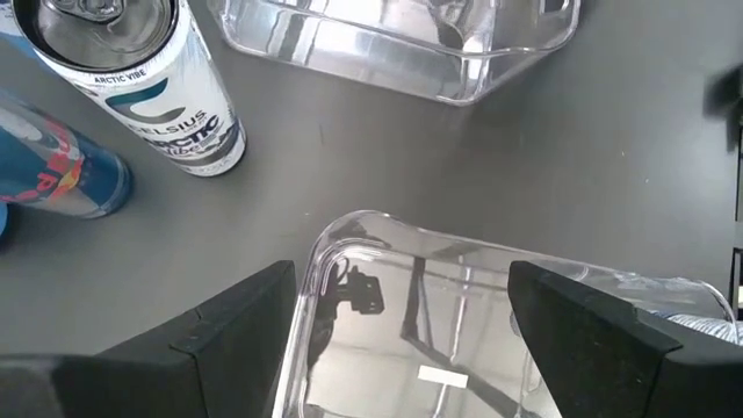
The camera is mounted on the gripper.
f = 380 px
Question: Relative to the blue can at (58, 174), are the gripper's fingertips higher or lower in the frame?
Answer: lower

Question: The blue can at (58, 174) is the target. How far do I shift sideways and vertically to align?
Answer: 7.2 in to the left; 0.2 in up

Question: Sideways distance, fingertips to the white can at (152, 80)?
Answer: 3.9 in to the left

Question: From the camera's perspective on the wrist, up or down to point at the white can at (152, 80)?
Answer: up

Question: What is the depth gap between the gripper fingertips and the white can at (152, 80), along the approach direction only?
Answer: about 2.4 in

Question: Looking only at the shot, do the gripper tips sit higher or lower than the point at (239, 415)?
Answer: higher

